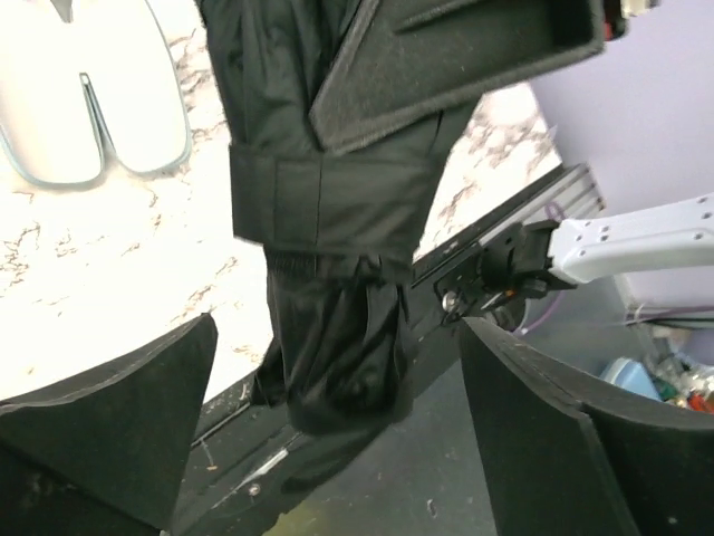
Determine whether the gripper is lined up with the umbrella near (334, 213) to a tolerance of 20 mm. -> no
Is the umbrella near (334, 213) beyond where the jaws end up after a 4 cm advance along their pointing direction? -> no
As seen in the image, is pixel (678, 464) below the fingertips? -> yes
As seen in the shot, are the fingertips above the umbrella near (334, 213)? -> no
